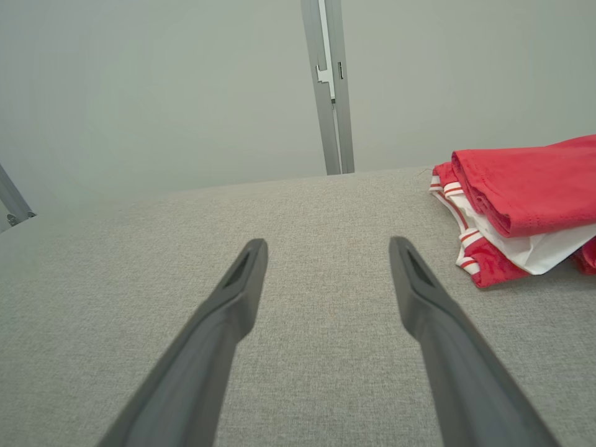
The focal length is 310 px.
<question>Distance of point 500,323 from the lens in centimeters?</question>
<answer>21.0</answer>
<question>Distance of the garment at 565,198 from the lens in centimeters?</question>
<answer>20.8</answer>
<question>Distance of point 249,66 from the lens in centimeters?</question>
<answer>70.1</answer>
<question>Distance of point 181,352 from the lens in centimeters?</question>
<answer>7.0</answer>
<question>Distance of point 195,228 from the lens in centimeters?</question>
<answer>39.9</answer>
